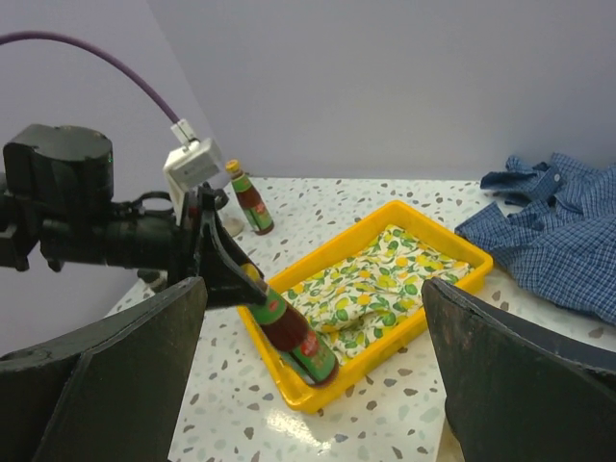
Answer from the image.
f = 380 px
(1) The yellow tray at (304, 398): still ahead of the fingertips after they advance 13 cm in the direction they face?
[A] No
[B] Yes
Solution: A
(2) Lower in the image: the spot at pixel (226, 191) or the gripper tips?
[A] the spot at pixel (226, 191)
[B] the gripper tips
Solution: B
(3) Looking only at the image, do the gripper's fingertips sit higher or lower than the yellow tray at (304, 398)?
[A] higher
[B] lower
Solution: A
